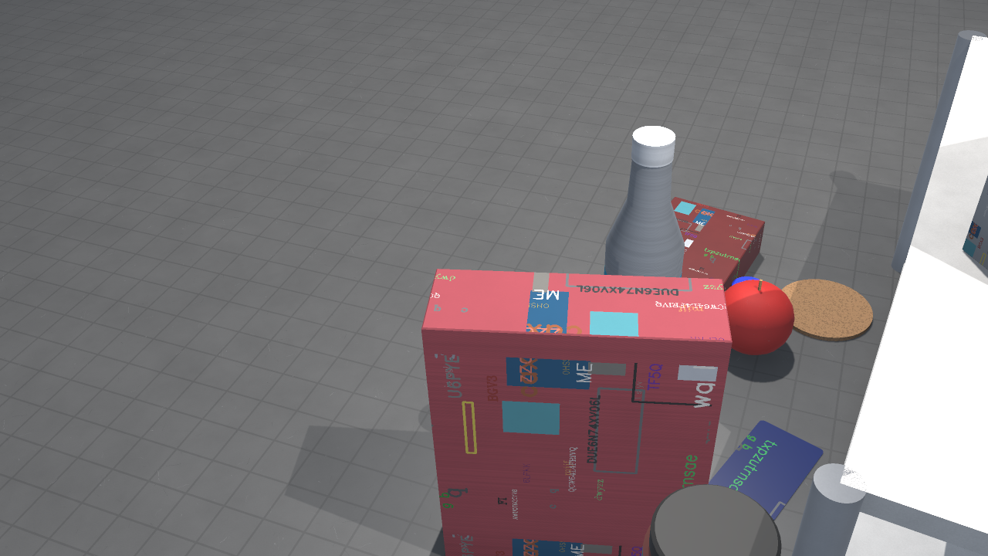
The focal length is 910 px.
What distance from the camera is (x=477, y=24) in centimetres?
140.9

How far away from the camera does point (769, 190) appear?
3.306 feet

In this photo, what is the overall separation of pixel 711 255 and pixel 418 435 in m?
0.324

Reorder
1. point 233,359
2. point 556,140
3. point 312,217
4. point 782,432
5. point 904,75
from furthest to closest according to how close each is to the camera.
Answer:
point 904,75
point 556,140
point 312,217
point 233,359
point 782,432

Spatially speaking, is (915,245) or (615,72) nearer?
(915,245)

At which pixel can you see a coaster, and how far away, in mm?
(828,310), 837 mm

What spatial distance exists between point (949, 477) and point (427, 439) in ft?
1.400

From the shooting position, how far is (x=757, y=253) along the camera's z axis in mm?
910

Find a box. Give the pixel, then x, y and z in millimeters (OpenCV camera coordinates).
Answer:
[569,405], at (45, 76, 539)

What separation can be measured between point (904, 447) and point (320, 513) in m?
0.427

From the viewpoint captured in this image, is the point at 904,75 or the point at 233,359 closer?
the point at 233,359

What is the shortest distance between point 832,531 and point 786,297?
0.410 m

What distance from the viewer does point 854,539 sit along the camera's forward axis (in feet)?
2.065

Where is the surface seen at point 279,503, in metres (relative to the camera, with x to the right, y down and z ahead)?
(-0.162, 0.170, 0.686)

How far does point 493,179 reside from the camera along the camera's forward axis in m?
1.045

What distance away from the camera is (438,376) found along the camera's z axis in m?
0.535

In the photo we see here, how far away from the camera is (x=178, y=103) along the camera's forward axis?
4.019 ft

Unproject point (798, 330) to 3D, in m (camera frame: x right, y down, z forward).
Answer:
(0.274, 0.048, 0.819)

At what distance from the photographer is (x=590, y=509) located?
0.595 metres
